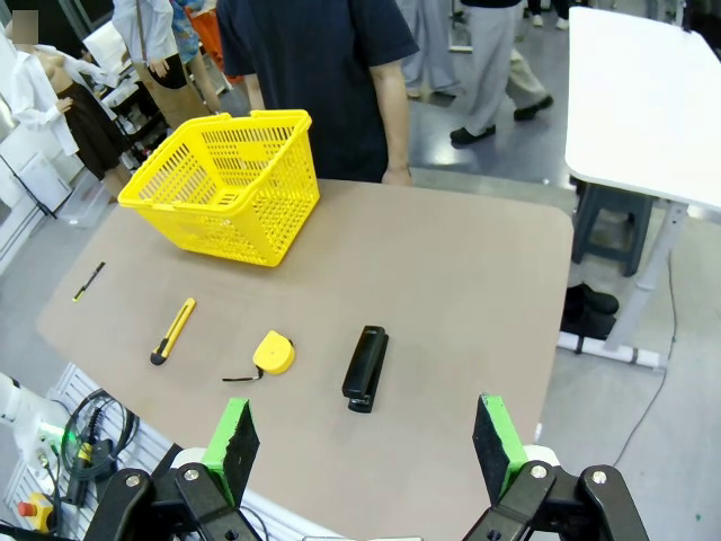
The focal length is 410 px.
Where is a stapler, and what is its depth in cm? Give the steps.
Pixel: (365, 367)
Edge pixels: (353, 411), (374, 325)
Span in the image = √((374 - 353)² + (411 - 325)²) = 89 px
Real span ≈ 12.1 cm
Depth = focal length × real span / span in the image = 410 × 12.1 / 89 = 55.7 cm
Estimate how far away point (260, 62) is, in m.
0.801
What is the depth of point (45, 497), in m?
0.668
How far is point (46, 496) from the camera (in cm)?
67.6
